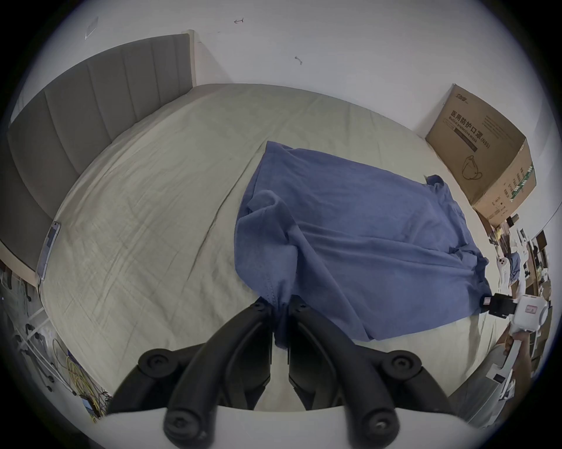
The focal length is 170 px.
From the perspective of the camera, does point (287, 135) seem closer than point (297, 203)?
No

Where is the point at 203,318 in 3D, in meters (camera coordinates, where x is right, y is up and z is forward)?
(-0.083, -0.099, 0.147)

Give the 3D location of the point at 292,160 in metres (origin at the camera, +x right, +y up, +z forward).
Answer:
(0.022, 0.124, 0.299)

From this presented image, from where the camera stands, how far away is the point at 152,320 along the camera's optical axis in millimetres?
131

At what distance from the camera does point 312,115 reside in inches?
17.97

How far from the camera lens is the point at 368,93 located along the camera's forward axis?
25.36 inches

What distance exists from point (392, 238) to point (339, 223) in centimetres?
9.7

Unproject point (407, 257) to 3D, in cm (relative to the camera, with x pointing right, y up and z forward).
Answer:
(19.7, -5.0, 20.8)

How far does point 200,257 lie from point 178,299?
0.056 m

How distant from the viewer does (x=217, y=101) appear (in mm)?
467

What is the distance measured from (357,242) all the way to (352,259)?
25mm

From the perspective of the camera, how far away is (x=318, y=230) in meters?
0.221

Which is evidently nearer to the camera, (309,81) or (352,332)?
(352,332)

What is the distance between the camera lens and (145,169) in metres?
0.250

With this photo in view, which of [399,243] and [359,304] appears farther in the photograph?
[399,243]

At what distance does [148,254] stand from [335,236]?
9.97 inches

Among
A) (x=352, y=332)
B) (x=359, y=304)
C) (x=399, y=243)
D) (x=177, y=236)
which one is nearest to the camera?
(x=352, y=332)

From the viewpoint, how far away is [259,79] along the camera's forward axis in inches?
26.56

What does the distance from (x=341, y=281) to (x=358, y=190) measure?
0.586 feet

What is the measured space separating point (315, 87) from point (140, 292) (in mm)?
1047

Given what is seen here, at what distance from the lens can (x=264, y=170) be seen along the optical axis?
0.897 feet

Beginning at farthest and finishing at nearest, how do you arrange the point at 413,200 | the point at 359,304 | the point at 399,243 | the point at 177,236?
the point at 413,200 → the point at 399,243 → the point at 177,236 → the point at 359,304

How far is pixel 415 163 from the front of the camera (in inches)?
16.70
